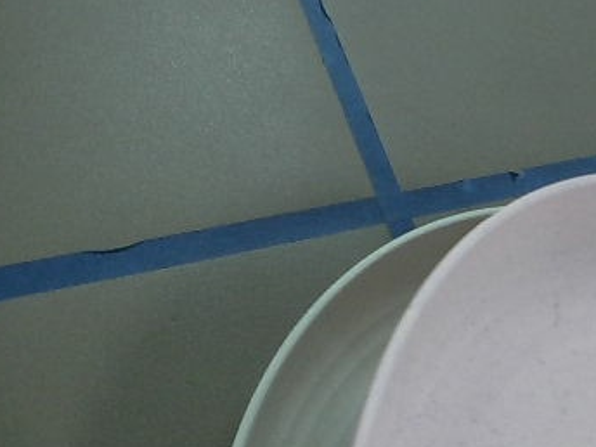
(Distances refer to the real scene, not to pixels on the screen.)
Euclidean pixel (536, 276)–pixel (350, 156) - 0.087 meters
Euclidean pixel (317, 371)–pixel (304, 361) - 0.005 meters
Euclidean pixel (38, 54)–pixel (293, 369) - 0.134 meters
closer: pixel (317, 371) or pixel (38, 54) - pixel (317, 371)
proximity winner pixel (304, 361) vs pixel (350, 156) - pixel (304, 361)
